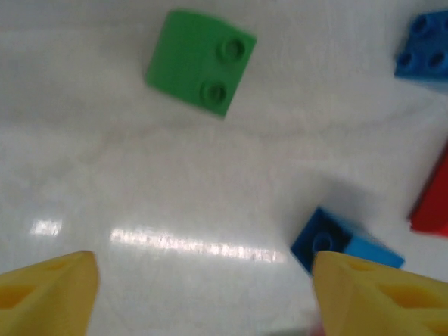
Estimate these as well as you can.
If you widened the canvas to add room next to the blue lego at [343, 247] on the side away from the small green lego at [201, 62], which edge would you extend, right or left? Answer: right
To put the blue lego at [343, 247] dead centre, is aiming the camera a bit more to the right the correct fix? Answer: yes
